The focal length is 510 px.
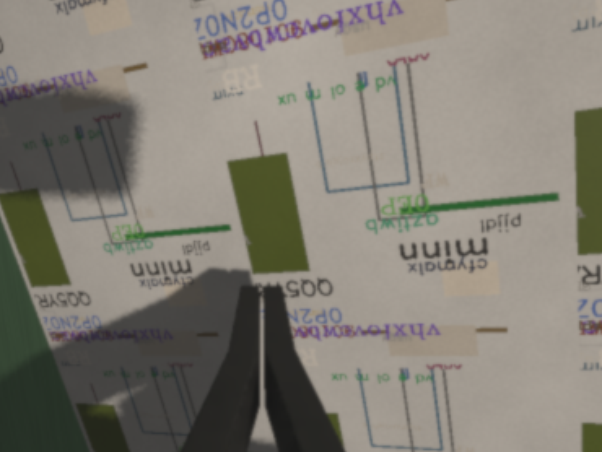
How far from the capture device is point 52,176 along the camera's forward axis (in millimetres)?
137

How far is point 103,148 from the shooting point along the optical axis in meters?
0.13

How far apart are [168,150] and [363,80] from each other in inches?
2.01

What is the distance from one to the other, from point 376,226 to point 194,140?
1.91 inches

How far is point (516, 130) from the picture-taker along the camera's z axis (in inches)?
4.20

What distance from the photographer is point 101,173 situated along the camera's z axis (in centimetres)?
13.3

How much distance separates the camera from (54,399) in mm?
171

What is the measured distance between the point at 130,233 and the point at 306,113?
60mm

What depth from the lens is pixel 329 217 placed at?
123 mm

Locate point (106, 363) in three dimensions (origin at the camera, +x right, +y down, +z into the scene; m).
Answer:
(-0.061, 0.043, 0.158)

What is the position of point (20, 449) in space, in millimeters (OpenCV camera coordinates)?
(-105, 83, 186)

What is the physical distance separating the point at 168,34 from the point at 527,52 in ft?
0.25

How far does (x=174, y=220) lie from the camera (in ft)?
0.44

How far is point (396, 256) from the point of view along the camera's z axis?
12.3 cm

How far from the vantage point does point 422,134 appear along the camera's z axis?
0.11 metres

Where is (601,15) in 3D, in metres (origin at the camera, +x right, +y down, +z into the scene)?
(0.054, -0.038, 0.096)
